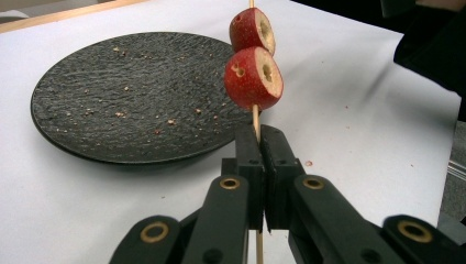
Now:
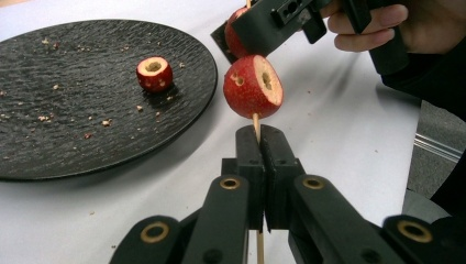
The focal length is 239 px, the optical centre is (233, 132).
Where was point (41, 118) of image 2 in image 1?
[117, 114]
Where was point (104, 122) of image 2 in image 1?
[170, 121]
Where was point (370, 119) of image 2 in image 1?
[406, 136]
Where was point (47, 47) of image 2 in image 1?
[117, 54]
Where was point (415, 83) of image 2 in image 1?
moved
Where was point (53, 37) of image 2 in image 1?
[122, 46]
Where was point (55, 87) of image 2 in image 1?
[126, 88]
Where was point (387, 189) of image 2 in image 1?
[423, 200]
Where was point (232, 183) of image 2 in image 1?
on the gripper
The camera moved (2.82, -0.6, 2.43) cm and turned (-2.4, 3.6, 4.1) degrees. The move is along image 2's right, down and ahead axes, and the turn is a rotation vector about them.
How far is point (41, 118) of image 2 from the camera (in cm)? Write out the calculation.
Same point in image 1: (117, 114)
Lens distortion: small
Corrected for the turn = (117, 114) rotated by (2.4, -3.6, -4.1) degrees = (96, 112)
Disparity in x = 96 − 41 = 55 px
Pixels from centre = 96 − 233 = -137 px
Depth = (focal length × move right − pixels from centre × move ahead) / disparity = (239 × 2.82 − (-137) × 2.43) / 55 = (673.98 − (-332.91)) / 55 = 1006.89 / 55 = 18.3 cm
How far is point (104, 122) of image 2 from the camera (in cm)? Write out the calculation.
Same point in image 1: (170, 121)
Lens distortion: small
Corrected for the turn = (170, 121) rotated by (2.4, -3.6, -4.1) degrees = (152, 116)
Disparity in x = 152 − 104 = 48 px
Pixels from centre = 152 − 233 = -81 px
Depth = (focal length × move right − pixels from centre × move ahead) / disparity = (239 × 2.82 − (-81) × 2.43) / 48 = (673.98 − (-196.83)) / 48 = 870.81 / 48 = 18.1 cm
